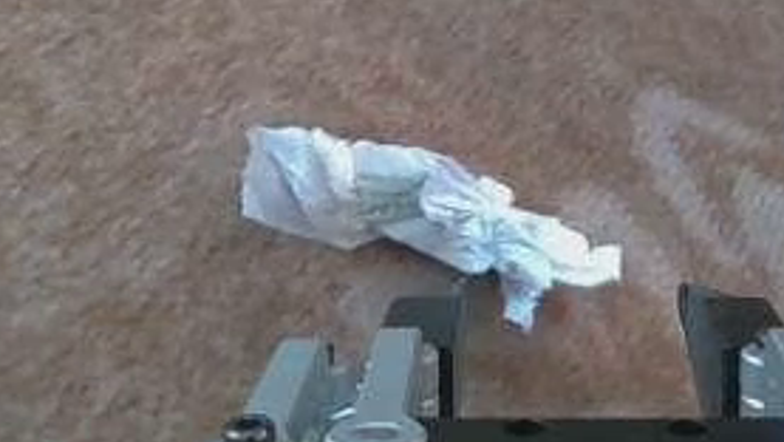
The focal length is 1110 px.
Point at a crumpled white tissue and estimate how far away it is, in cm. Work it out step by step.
Pixel: (417, 202)
Endpoints: (248, 148), (592, 285)
Apparent span = √((592 − 248)² + (285 − 148)²) = 370 px
True span ≈ 7.9 cm
Depth = focal length × true span ÷ apparent span = 1110 × 7.9 ÷ 370 = 23.7 cm
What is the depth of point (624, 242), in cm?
26.0
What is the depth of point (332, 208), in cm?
22.0
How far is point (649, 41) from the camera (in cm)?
31.0
